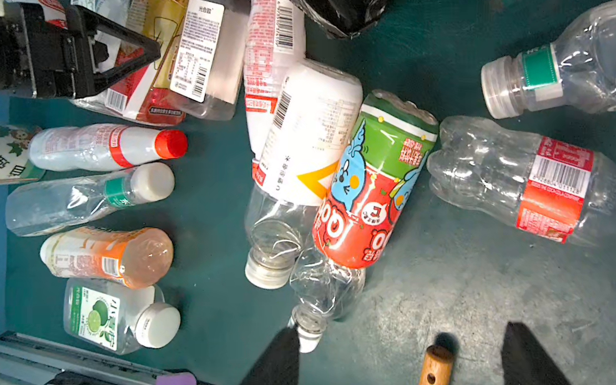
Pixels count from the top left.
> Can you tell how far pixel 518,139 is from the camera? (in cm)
21.4 cm
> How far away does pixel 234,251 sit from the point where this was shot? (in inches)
17.3 in
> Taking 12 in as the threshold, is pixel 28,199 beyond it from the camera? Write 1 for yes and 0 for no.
1
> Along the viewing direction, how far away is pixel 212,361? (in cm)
46.7 cm
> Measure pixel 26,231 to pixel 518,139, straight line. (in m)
0.562 m
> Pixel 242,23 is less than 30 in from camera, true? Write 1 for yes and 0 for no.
1
